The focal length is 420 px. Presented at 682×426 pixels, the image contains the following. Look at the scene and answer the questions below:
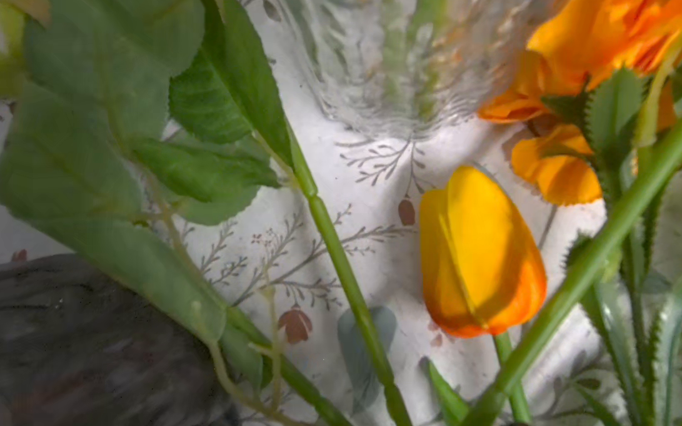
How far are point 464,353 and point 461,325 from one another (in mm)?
26

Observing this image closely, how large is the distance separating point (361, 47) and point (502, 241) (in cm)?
6.2

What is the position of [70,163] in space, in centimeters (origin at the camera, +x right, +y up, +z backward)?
(-7.2, 1.3, -11.4)

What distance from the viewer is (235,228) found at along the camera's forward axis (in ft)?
0.49

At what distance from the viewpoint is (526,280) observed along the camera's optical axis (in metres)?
0.11

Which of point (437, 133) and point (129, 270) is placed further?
point (437, 133)

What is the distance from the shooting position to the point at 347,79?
9.9 cm

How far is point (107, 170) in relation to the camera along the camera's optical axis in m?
0.12

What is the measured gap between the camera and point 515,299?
0.11m

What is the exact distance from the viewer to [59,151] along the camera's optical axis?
114mm

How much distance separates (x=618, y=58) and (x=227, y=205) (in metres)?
0.12

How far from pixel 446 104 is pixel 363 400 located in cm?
9.1

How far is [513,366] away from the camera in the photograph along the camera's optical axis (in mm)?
93

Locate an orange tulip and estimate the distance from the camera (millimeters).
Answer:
(480, 255), 111 millimeters

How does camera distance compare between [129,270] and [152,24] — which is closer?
[129,270]

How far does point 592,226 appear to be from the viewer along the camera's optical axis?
0.14 metres

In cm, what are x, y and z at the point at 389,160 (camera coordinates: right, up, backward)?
(1.7, 1.7, -14.4)

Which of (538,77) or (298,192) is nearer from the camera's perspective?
(538,77)
